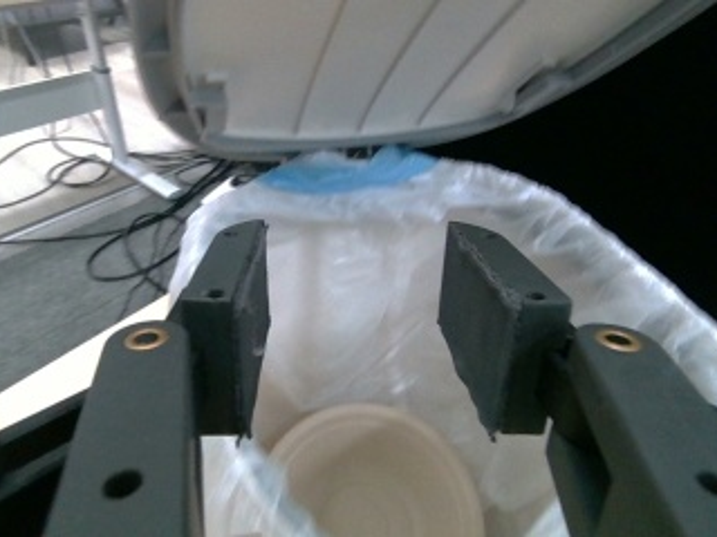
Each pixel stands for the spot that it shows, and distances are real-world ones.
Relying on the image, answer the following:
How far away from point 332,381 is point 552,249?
164mm

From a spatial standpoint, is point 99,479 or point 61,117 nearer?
point 99,479

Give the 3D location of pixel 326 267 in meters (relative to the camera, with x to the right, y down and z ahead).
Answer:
(-0.019, -0.001, 0.275)

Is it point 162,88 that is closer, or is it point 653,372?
point 653,372

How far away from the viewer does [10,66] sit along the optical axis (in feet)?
8.574

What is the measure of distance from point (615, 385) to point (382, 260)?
8.56 inches

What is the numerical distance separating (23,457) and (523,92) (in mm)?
233

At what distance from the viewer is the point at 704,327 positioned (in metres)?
0.188

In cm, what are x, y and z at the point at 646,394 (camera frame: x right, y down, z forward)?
(3.8, 1.7, 6.7)

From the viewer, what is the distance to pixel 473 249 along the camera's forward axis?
0.102 metres

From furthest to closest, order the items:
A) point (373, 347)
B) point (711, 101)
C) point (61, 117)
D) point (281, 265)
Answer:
point (61, 117) > point (711, 101) > point (373, 347) > point (281, 265)

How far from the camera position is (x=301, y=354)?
1.009 ft

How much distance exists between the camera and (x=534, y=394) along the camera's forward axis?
0.287 ft

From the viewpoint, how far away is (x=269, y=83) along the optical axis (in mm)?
184

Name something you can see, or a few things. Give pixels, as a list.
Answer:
- bowl (370, 475)

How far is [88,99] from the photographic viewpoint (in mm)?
1735

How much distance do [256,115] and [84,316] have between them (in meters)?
1.336

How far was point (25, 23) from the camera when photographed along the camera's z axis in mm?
2245
